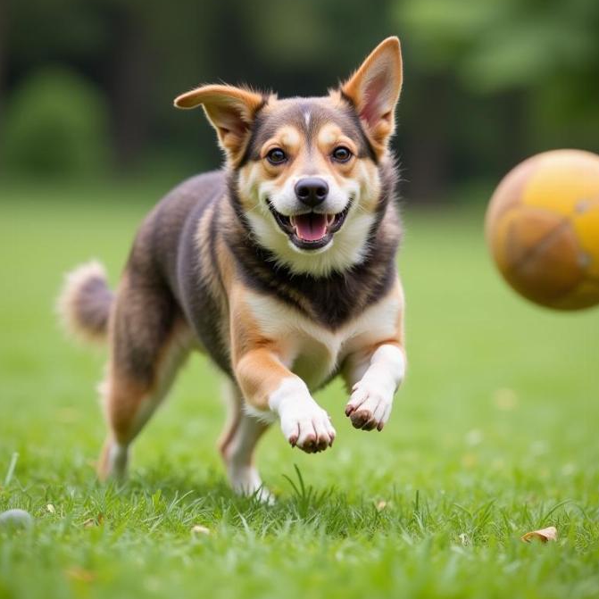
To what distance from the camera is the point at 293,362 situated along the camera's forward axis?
191 inches

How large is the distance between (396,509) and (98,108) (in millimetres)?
42423

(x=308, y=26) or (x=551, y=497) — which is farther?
(x=308, y=26)

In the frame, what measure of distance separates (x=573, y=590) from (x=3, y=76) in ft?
157

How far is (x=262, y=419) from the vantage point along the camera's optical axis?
4526 mm

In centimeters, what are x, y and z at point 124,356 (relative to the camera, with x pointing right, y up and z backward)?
(-98, -32, -566)

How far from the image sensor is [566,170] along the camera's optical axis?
566cm

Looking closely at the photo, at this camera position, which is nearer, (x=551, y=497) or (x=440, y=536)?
(x=440, y=536)

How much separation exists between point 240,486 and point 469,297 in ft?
40.5

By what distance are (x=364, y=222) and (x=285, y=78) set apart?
45554 millimetres

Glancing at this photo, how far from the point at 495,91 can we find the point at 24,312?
34853 millimetres

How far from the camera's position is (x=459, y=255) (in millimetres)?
24382

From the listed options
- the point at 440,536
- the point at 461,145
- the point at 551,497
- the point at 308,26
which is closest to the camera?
the point at 440,536

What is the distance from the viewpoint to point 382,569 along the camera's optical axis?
338 centimetres

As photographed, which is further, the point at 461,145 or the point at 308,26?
the point at 461,145

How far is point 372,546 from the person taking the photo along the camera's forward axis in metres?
3.88

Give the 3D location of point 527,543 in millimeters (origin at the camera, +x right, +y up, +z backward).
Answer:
(890, -952, -3972)

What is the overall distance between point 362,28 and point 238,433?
39890mm

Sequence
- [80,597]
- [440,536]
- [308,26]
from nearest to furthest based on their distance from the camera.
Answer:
[80,597] → [440,536] → [308,26]

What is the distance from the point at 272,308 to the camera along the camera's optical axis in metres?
4.68

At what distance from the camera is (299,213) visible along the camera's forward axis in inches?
181

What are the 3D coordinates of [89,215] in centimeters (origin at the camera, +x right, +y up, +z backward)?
(-583, 233, -2792)

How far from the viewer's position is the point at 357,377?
4.89 m
